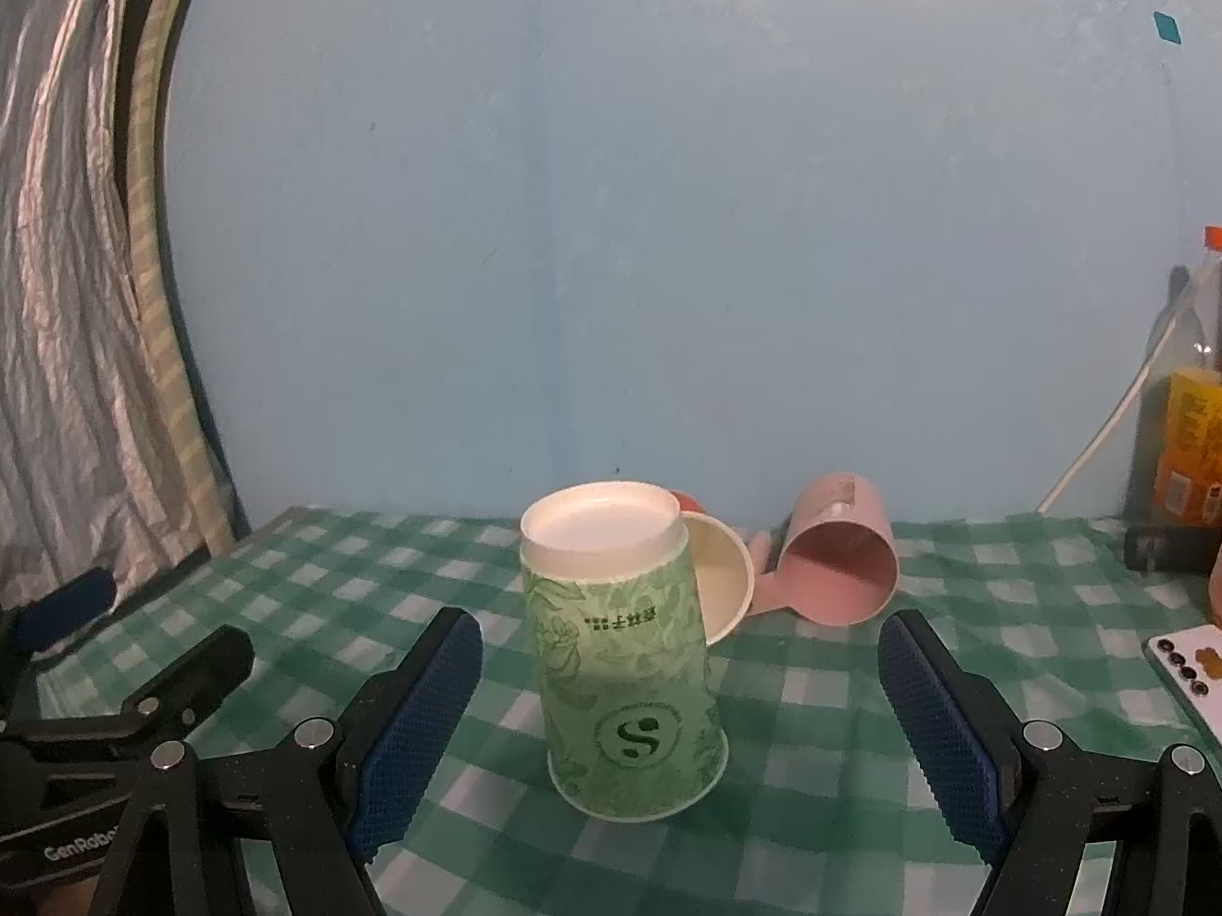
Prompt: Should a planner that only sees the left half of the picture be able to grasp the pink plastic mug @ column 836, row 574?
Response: No

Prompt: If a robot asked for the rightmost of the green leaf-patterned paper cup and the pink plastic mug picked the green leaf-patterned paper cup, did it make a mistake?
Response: Yes

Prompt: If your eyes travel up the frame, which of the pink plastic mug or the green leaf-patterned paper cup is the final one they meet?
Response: The pink plastic mug

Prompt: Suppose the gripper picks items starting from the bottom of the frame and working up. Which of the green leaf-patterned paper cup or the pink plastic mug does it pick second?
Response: The pink plastic mug

